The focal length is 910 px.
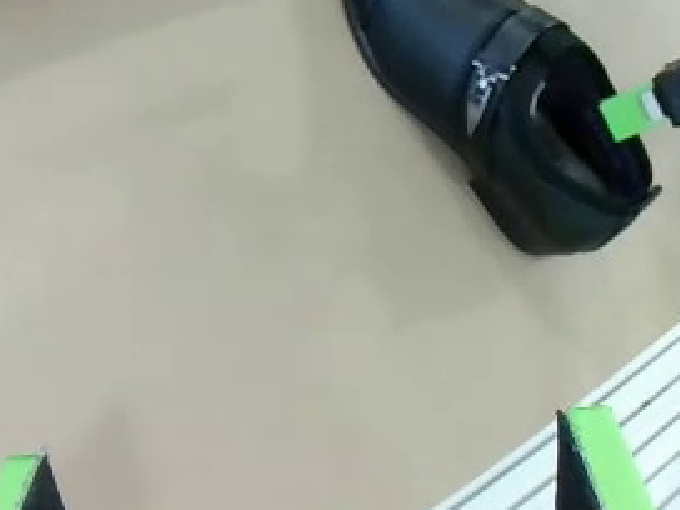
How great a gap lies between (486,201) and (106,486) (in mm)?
281

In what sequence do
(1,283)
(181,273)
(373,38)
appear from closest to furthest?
(1,283), (181,273), (373,38)

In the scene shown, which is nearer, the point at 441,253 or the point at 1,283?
the point at 1,283

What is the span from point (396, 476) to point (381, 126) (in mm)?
210

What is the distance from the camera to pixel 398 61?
1.738 feet

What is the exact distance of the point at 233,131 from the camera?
0.512m

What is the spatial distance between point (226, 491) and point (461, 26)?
29.2 cm

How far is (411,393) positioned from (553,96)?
0.191m

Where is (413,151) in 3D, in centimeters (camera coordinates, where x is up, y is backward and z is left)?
(6.4, -55.6, -4.6)

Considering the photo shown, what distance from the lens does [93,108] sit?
48.1 cm

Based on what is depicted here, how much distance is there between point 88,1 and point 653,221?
411 millimetres

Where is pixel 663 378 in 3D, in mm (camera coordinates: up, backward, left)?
(-114, -784, -293)

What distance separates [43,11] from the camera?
0.476 m

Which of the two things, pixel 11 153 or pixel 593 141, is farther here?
pixel 593 141

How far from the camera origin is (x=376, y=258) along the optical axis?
0.537 metres

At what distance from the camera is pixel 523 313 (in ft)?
1.874

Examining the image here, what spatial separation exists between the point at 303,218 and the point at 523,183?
12.8 centimetres

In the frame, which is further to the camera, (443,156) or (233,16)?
(443,156)

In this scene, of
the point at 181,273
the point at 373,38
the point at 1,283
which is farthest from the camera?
the point at 373,38

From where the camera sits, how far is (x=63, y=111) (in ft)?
1.556

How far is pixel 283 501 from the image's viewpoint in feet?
1.620

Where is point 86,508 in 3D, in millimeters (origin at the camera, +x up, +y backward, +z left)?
(-135, -452, 131)

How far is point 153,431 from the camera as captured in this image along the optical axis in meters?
0.472
